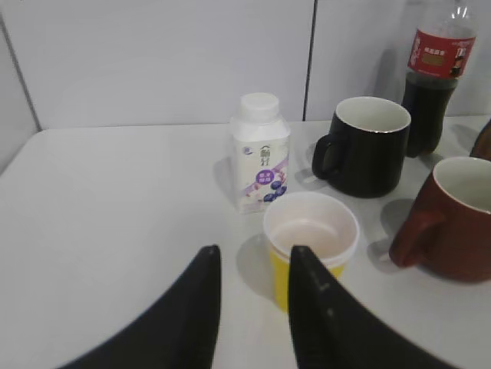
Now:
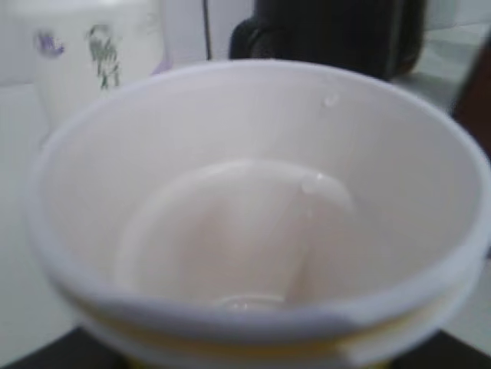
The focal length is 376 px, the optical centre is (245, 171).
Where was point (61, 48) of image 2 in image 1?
[251, 152]
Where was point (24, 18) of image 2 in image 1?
[241, 141]
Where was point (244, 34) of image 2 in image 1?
[323, 143]
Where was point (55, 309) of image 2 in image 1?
[232, 248]
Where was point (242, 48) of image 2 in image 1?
[322, 149]
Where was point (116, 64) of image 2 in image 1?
[268, 158]
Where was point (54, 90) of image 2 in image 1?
[244, 165]
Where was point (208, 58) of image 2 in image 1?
[302, 119]
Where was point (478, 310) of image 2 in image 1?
[397, 283]
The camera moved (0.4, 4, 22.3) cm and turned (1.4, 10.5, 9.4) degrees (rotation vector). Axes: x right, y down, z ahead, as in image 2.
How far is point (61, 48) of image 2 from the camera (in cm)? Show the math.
Same point in image 1: (251, 152)
Lens distortion: small
With the camera's turn undone = (251, 152) rotated by (-1.4, -10.5, -9.4) degrees = (179, 166)
Shift in x = 179 − 61 = 118 px
Pixels from centre = 179 − 245 = -66 px
Depth = (focal length × move right − pixels from centre × move ahead) / shift = (376 × 0.4 − (-66) × 22.3) / 118 = (150.4 − (-1471.8)) / 118 = 1622.2 / 118 = 13.7 cm
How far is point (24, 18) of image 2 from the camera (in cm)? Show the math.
Same point in image 1: (241, 141)
Lens distortion: small
With the camera's turn undone = (241, 141) rotated by (-1.4, -10.5, -9.4) degrees = (167, 157)
Shift in x = 167 − 24 = 143 px
Pixels from centre = 167 − 245 = -78 px
Depth = (focal length × move right − pixels from centre × move ahead) / shift = (376 × 0.4 − (-78) × 22.3) / 143 = (150.4 − (-1739.4)) / 143 = 1889.8 / 143 = 13.2 cm
